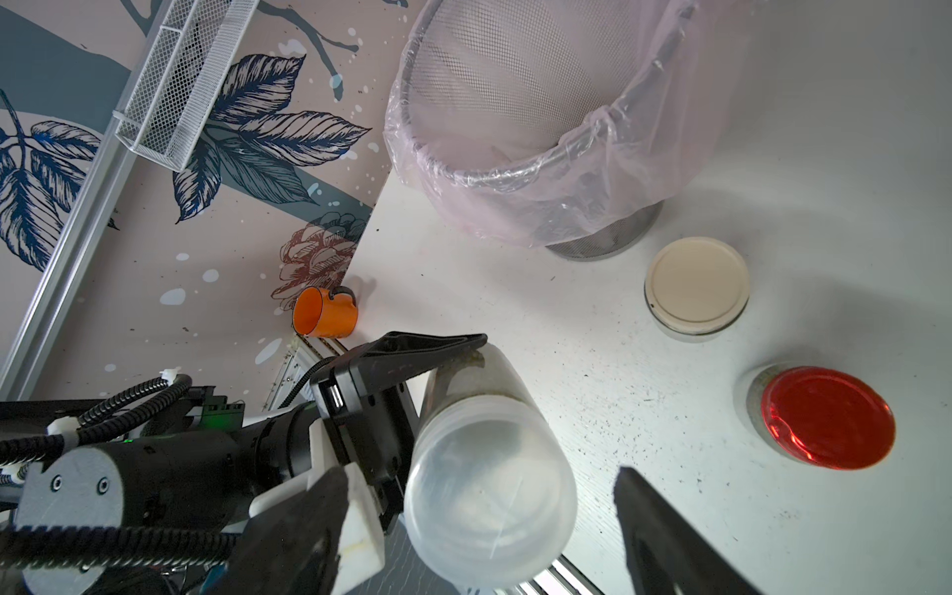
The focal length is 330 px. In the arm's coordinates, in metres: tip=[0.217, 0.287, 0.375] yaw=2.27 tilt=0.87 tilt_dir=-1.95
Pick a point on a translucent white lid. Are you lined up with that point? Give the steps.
Translucent white lid: at (491, 503)
Spot straight below the gripper: (524, 465)
Offset right in the image ≈ -0.013 m
Offset up in the image ≈ -0.014 m
Image right, in the arm's axes = (cos(yaw), sin(yaw)) = (cos(2.27), sin(2.27)) = (-0.644, 0.765)
Image up, in the arm's axes = (-sin(yaw), cos(yaw)) = (-0.765, -0.644)
Move = offset right × image right + offset up × image up = -0.013 × (-0.644, 0.765) + (-0.014) × (-0.765, -0.644) = (0.019, -0.001) m
Goal = tip + move = (0.217, 0.287) + (0.019, -0.001) = (0.236, 0.286) m
Distance to move = √(0.019² + (-0.001)²) = 0.019 m
Lined up (within 0.02 m)? 0.019 < 0.02, so yes
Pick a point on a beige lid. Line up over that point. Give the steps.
Beige lid: at (699, 279)
Spot straight below the gripper: (524, 465)
Offset right in the image ≈ 0.083 m
Offset up in the image ≈ 0.118 m
Image right, in the arm's axes = (cos(yaw), sin(yaw)) = (cos(2.27), sin(2.27)) = (-0.644, 0.765)
Image up, in the arm's axes = (-sin(yaw), cos(yaw)) = (-0.765, -0.644)
Move = offset right × image right + offset up × image up = 0.083 × (-0.644, 0.765) + 0.118 × (-0.765, -0.644) = (-0.144, -0.012) m
Goal = tip + move = (0.217, 0.287) + (-0.144, -0.012) = (0.073, 0.275) m
Distance to move = √((-0.144)² + (-0.012)²) = 0.144 m
Lined up before moving (within 0.02 m)? 0.144 ≥ 0.02, so no
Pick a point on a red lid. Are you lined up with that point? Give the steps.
Red lid: at (828, 418)
Spot straight below the gripper: (524, 465)
Offset right in the image ≈ 0.141 m
Offset up in the image ≈ 0.012 m
Image right, in the arm's axes = (cos(yaw), sin(yaw)) = (cos(2.27), sin(2.27)) = (-0.644, 0.765)
Image up, in the arm's axes = (-sin(yaw), cos(yaw)) = (-0.765, -0.644)
Move = offset right × image right + offset up × image up = 0.141 × (-0.644, 0.765) + 0.012 × (-0.765, -0.644) = (-0.100, 0.100) m
Goal = tip + move = (0.217, 0.287) + (-0.100, 0.100) = (0.117, 0.387) m
Distance to move = √((-0.100)² + 0.100²) = 0.141 m
Lined up (within 0.02 m)? 0.141 ≥ 0.02, so no
